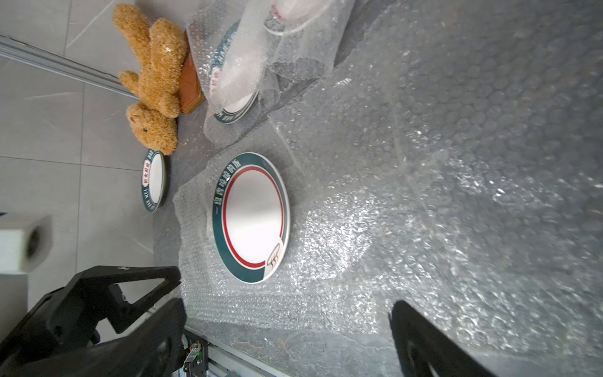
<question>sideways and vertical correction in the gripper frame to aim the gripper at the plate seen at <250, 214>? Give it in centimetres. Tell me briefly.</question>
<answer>Go 7.9 centimetres to the left and 11.8 centimetres down.</answer>
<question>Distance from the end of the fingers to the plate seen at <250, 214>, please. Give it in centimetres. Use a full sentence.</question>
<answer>The separation between the fingertips and the plate seen at <250, 214> measures 29.2 centimetres.</answer>
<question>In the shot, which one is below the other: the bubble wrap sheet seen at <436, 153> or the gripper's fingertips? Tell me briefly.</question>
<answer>The gripper's fingertips appear below the bubble wrap sheet seen at <436, 153> in the shot.</answer>
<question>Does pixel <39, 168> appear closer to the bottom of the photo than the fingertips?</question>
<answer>No.</answer>
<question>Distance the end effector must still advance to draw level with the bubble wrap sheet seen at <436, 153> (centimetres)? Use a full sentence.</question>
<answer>The remaining forward travel before the fingers are even with the bubble wrap sheet seen at <436, 153> is 13.5 centimetres.</answer>
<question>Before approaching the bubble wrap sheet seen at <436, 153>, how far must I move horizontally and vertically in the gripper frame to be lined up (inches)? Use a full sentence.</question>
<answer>It's 5.4 inches to the right and 1.0 inches up in the gripper's frame.</answer>
